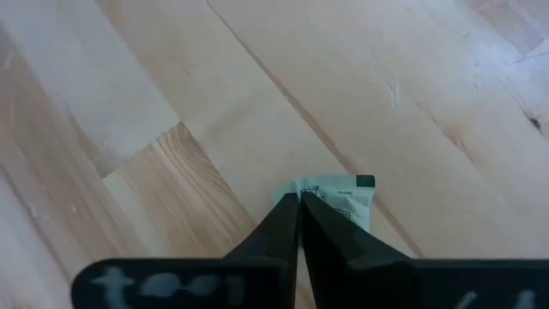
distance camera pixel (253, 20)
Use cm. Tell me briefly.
From the lens, pixel (253, 20) is about 13.6cm away.

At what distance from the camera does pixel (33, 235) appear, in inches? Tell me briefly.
Along the camera's viewing axis, pixel (33, 235) is 4.8in out.

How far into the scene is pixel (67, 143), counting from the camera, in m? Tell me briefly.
The distance from the camera to pixel (67, 143) is 0.128m.

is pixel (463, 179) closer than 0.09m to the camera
nope

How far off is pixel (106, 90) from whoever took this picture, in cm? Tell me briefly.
Measured from the camera, pixel (106, 90) is 13.2cm away.

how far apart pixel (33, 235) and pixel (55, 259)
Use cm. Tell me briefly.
The vector from pixel (33, 235) to pixel (55, 259) has a length of 1.5cm.

